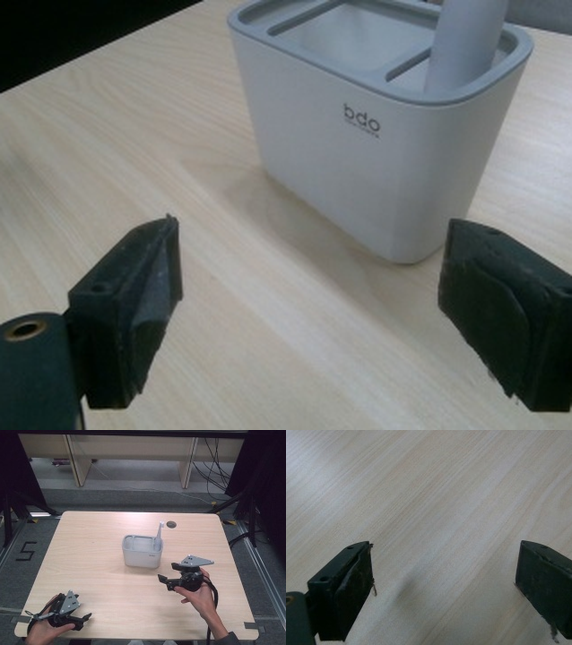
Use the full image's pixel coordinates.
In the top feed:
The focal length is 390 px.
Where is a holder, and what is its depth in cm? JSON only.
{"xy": [379, 135], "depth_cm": 16.4}
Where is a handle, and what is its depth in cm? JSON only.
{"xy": [462, 40], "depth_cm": 14.7}
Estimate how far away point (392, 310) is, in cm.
21.1
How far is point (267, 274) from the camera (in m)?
0.235
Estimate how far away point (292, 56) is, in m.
0.180
